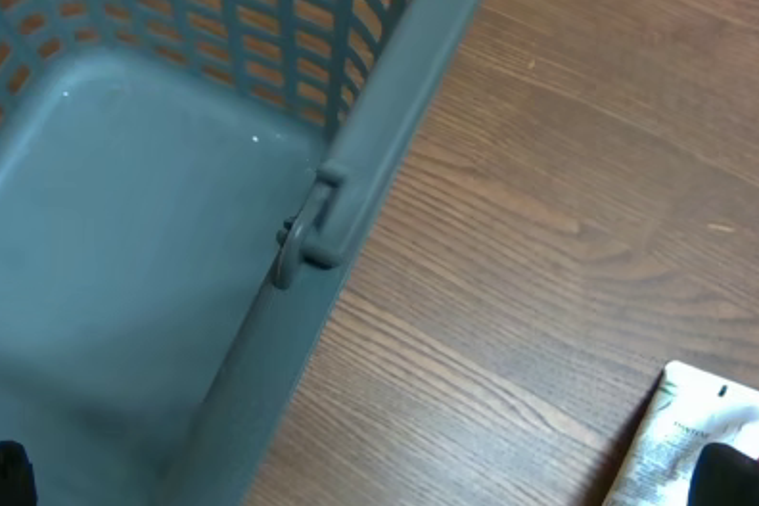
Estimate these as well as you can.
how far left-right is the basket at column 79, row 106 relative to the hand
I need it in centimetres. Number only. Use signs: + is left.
18.7

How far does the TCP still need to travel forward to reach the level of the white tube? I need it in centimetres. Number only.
21.8

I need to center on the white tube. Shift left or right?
right

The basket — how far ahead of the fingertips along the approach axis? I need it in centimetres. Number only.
35.4

